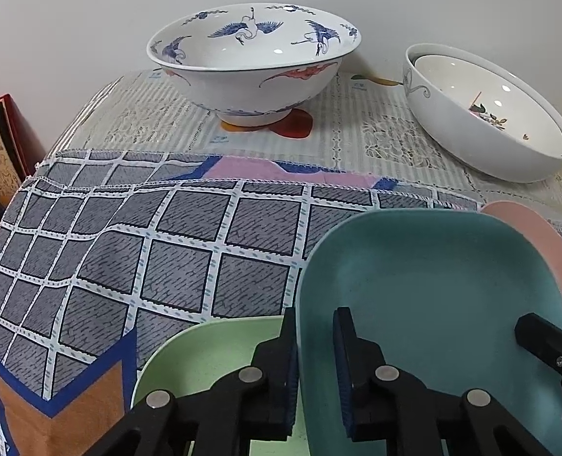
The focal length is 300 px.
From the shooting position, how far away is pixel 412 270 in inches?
5.34

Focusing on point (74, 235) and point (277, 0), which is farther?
point (277, 0)

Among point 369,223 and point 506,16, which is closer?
point 369,223

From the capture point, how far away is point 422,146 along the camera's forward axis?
252 millimetres

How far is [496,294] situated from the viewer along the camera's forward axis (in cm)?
12.7

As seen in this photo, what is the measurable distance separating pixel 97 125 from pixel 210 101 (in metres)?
0.156

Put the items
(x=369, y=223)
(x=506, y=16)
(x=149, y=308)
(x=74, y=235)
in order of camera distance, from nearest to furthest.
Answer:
1. (x=369, y=223)
2. (x=149, y=308)
3. (x=74, y=235)
4. (x=506, y=16)

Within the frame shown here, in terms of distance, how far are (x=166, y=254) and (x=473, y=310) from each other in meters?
0.167

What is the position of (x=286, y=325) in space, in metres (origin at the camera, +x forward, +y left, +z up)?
(0.103, -0.001, -0.035)

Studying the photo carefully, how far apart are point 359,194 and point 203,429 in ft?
0.523

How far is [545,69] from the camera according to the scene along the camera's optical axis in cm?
24.6

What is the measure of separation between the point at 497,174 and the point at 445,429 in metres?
0.230

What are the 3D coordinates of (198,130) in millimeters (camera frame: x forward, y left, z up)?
(255, 76, 88)

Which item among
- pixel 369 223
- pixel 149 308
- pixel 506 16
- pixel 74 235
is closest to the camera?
pixel 369 223

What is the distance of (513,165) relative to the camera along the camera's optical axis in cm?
18.1

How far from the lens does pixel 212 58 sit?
27.6 centimetres

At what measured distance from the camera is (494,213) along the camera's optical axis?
172 millimetres

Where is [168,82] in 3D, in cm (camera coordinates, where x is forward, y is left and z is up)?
(31.0, 13.7, 17.2)

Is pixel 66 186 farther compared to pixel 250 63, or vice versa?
pixel 250 63

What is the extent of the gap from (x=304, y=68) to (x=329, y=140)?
0.082m

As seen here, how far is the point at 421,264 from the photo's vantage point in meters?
0.136

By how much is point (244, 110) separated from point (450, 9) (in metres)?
0.271

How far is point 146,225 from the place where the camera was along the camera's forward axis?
0.167m
